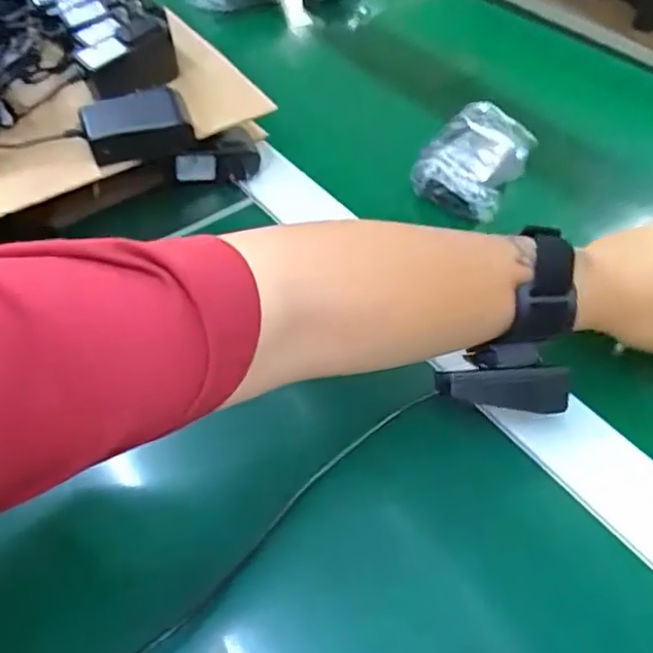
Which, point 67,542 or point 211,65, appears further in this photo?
point 211,65

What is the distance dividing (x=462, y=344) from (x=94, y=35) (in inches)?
14.61

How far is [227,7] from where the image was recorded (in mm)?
762

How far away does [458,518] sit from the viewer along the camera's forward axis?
1.220 ft

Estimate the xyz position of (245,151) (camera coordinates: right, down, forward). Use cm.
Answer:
(-6.5, -14.1, 51.7)

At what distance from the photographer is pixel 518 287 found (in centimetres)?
32.0

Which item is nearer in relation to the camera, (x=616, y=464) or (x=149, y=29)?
(x=616, y=464)

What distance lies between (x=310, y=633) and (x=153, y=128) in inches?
13.09

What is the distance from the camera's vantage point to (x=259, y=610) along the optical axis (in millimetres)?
368

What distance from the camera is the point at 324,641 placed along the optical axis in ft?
1.185

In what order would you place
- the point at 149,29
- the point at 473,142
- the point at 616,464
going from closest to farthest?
the point at 616,464
the point at 149,29
the point at 473,142

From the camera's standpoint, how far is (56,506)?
0.381 metres

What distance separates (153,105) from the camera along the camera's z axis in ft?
1.454

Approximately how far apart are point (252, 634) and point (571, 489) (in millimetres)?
196

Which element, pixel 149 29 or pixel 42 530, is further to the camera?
pixel 149 29

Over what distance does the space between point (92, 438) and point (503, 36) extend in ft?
2.279

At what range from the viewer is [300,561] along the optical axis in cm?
37.6

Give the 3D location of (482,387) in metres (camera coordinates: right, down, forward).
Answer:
(0.086, 0.034, 0.354)

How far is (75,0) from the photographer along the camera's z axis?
20.82 inches

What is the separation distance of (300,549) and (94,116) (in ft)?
1.026

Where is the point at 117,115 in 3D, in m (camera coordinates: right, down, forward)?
(-0.142, -0.143, 0.436)

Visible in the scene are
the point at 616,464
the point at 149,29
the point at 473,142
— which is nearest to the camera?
the point at 616,464

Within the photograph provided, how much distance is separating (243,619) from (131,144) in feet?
1.021
